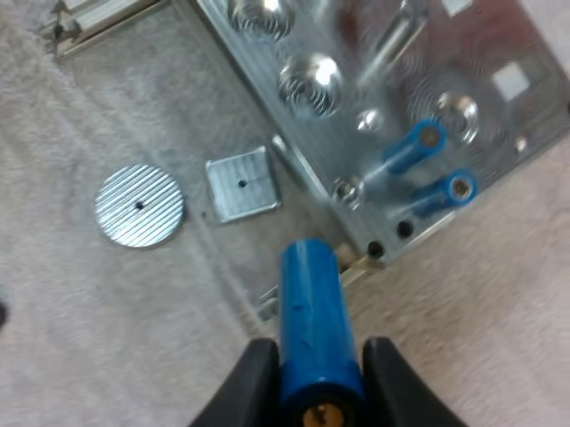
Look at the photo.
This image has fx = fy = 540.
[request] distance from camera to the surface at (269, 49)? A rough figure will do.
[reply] The camera is 13 in from the surface at (269, 49).
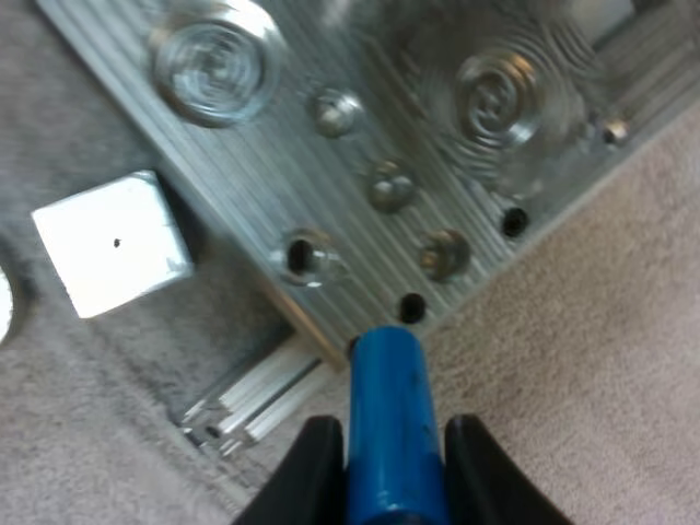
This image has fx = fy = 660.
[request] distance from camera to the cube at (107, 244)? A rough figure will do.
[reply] The camera is 9 in from the cube at (107, 244).
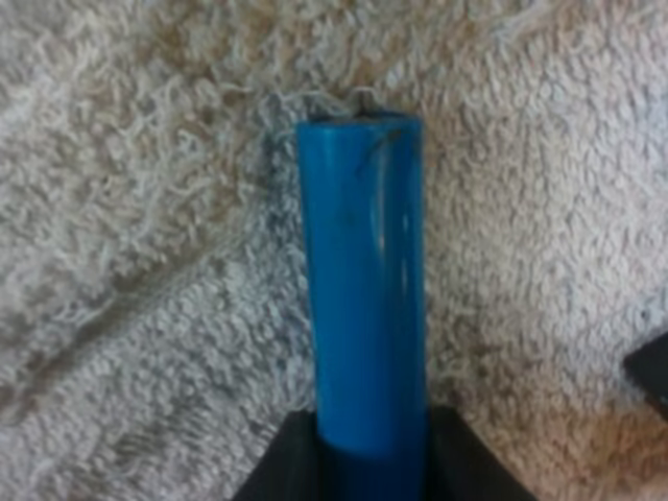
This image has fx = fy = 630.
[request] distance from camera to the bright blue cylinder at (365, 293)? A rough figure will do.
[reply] The camera is 3 in from the bright blue cylinder at (365, 293).
